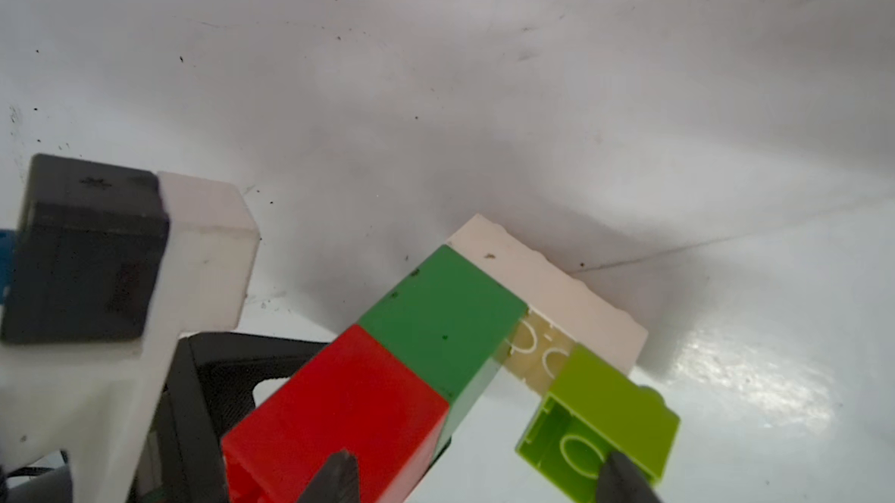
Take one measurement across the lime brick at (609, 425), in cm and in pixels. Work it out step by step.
True size ≈ 3.4 cm
Edge pixels: (567, 495), (635, 383)
Size in pixels = sqrt((635 - 567)^2 + (495 - 383)^2) = 131 px
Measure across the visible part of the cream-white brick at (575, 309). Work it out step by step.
True size ≈ 6.6 cm
Edge pixels: (458, 228), (639, 353)
Size in pixels = sqrt((639 - 458)^2 + (353 - 228)^2) = 220 px
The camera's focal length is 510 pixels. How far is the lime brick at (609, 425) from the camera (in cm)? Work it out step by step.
Depth = focal length * true size / size in pixels = 510 * 3.4 / 131 = 13.2 cm
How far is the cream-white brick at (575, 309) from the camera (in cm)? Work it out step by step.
Depth = focal length * true size / size in pixels = 510 * 6.6 / 220 = 15.3 cm
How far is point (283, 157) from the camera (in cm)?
22.6
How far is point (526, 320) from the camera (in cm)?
15.2
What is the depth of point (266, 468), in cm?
11.7
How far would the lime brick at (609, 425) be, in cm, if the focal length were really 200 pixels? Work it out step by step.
Depth = focal length * true size / size in pixels = 200 * 3.4 / 131 = 5.2 cm
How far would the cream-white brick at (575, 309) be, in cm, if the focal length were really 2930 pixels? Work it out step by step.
Depth = focal length * true size / size in pixels = 2930 * 6.6 / 220 = 87.9 cm
